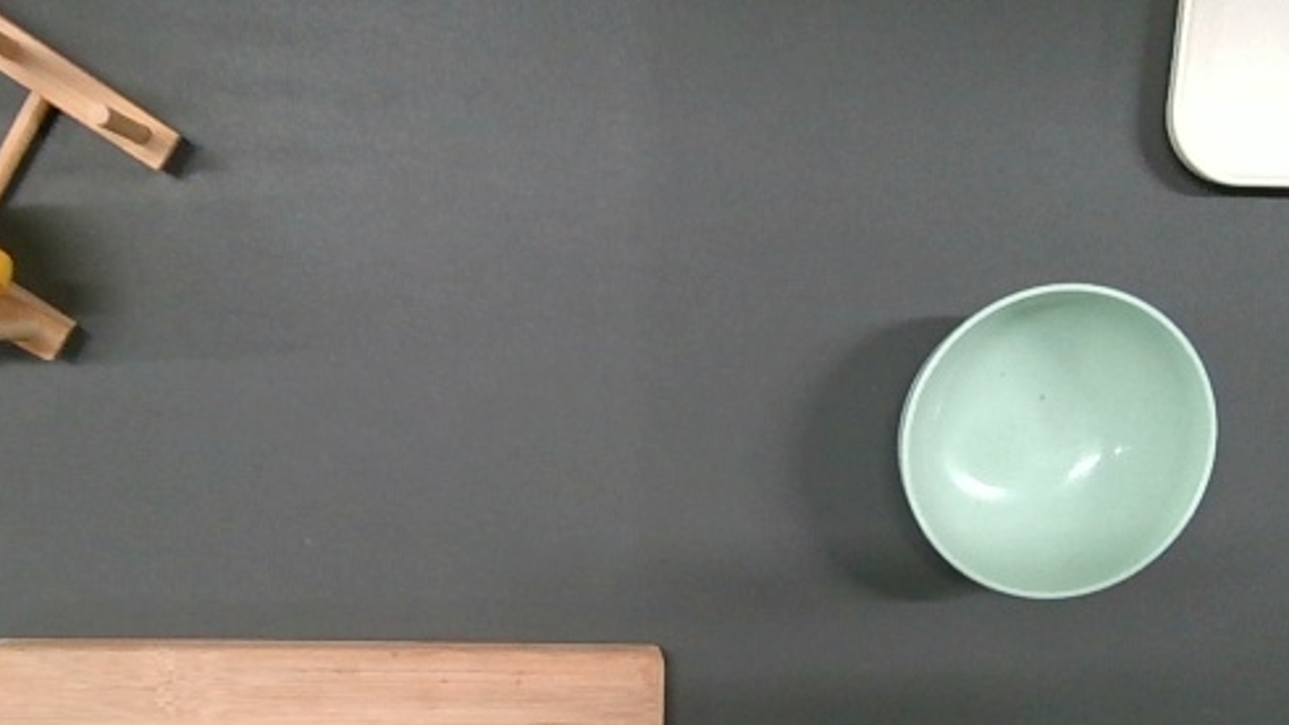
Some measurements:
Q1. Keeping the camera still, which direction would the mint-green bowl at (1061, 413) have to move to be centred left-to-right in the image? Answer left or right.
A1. left

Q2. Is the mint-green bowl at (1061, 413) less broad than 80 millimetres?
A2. no

